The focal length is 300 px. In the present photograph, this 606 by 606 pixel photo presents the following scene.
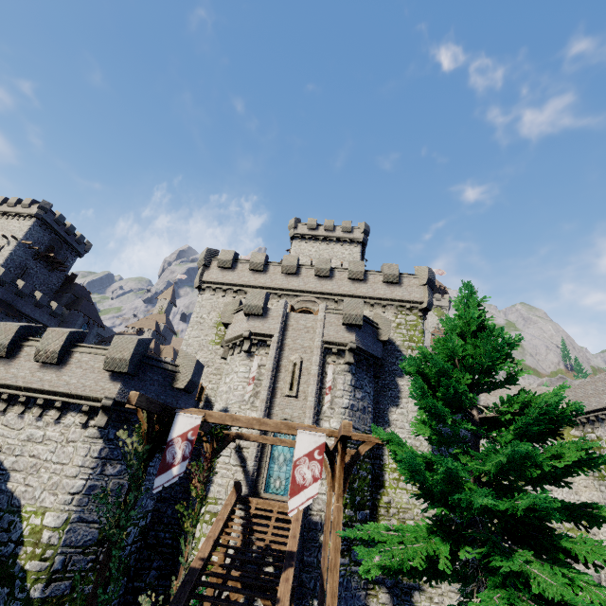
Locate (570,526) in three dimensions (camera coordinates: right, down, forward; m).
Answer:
(21.41, 17.92, 24.25)

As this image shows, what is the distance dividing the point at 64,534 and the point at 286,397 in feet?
38.4

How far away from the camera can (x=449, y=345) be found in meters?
7.75

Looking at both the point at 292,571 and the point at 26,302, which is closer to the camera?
the point at 292,571

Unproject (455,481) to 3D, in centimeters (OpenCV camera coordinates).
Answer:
(290, 338, 574)

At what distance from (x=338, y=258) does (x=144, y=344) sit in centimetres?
3001

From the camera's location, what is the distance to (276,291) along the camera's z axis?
26.7 metres

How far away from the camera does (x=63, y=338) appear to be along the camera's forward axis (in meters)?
16.2

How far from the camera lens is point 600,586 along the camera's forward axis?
4562 millimetres

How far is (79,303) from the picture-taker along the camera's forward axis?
52656 millimetres

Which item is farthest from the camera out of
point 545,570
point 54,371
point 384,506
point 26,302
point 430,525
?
point 26,302

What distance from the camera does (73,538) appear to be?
516 inches

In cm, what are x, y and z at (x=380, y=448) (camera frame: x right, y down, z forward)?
(523, 985, 2053)

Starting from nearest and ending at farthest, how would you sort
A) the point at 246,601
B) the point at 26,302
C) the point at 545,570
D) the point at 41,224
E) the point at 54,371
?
1. the point at 545,570
2. the point at 246,601
3. the point at 54,371
4. the point at 26,302
5. the point at 41,224

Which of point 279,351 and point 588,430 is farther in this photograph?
point 588,430

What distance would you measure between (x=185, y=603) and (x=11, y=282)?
158 ft

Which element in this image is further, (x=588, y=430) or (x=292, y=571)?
(x=588, y=430)

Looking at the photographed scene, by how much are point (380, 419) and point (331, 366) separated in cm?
572

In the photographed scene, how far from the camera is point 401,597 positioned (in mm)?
15961

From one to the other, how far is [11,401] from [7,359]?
2.34m

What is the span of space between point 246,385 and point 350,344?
7.30 m

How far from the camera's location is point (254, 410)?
18.8m

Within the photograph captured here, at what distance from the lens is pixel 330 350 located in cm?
2052
